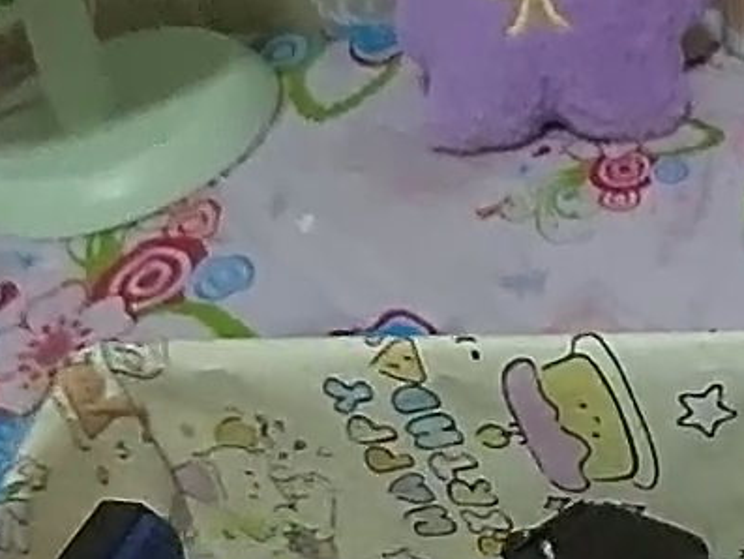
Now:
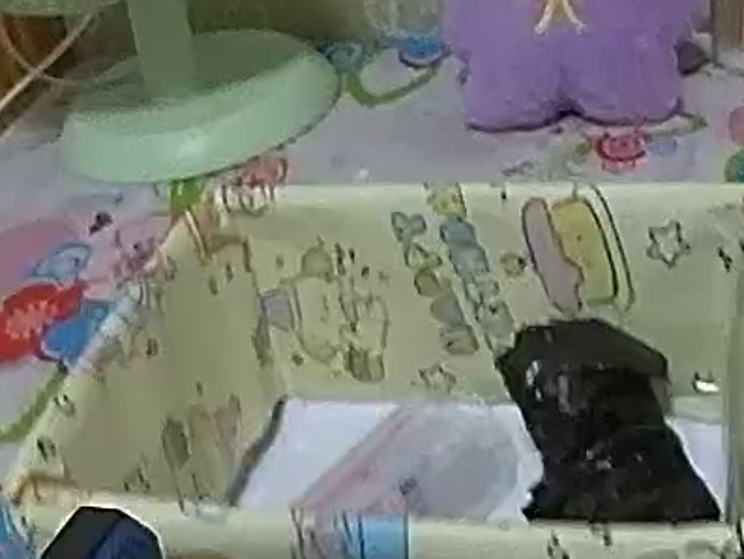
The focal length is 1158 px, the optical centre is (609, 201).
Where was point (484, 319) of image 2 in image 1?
[461, 499]
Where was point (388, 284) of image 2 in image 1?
[331, 460]
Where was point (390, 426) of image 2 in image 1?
out of view
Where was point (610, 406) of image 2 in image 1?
out of view
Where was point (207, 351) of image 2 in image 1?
out of view
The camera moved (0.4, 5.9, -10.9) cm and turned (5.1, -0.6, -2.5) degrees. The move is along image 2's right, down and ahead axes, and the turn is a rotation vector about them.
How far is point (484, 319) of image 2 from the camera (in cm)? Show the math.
In image 1: (461, 499)
Lens distortion: too large to triangulate
Estimated depth ~ 38.9 cm
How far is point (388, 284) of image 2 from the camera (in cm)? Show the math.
In image 1: (331, 460)
Lens distortion: too large to triangulate
Estimated depth ~ 38.7 cm
